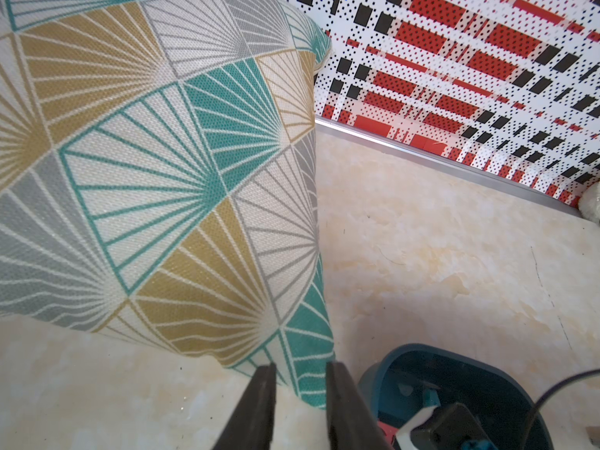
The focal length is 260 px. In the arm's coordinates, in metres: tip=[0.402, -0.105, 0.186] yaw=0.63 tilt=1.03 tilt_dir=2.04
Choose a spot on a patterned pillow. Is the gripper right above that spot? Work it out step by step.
Patterned pillow: at (121, 189)
Spot straight below the gripper: (248, 390)
Offset right in the picture: about -0.087 m
Offset up in the picture: about 0.077 m
Picture right, in the arm's axes = (cos(yaw), sin(yaw)) = (cos(0.63), sin(0.63)) = (0.808, 0.589)
Picture up, in the arm's axes = (-sin(yaw), cos(yaw)) = (-0.589, 0.808)
Move = offset right * picture right + offset up * picture up = -0.087 * (0.808, 0.589) + 0.077 * (-0.589, 0.808) = (-0.116, 0.011) m
Target = tip + move = (0.402, -0.105) + (-0.116, 0.011) = (0.286, -0.094) m
Length of the move = sqrt((-0.116)^2 + 0.011^2) = 0.117 m
Lined up (within 0.02 m)? 0.117 >= 0.02, so no
